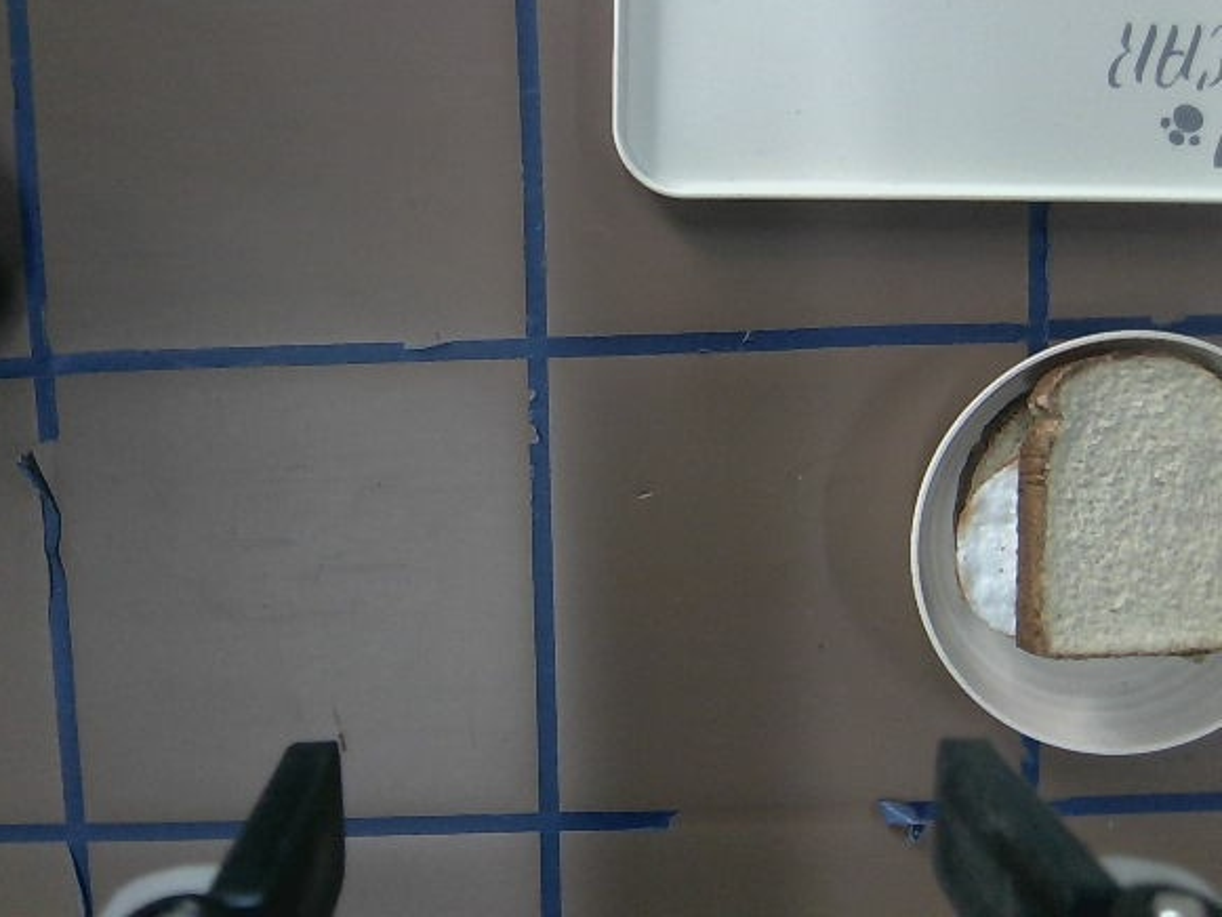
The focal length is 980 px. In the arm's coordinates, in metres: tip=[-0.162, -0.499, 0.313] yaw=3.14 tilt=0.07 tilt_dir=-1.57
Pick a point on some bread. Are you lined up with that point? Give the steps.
Bread: at (1122, 449)
Where the gripper would land: (586, 501)
Gap right in the picture ≈ 0.246 m
Gap up in the picture ≈ 0.022 m
Picture right, in the arm's axes = (cos(yaw), sin(yaw)) = (cos(3.14), sin(3.14)) = (-1.000, 0.002)
Picture up, in the arm's axes = (-sin(yaw), cos(yaw)) = (-0.002, -1.000)
Move = gap right · picture right + gap up · picture up = 0.246 · (-1.000, 0.002) + 0.022 · (-0.002, -1.000) = (-0.246, -0.022) m
New position = tip + move = (-0.162, -0.499) + (-0.246, -0.022) = (-0.408, -0.521) m
Length of the move = √((-0.246)² + (-0.022)²) = 0.247 m
Lined up (within 0.02 m)? 0.247 ≥ 0.02, so no
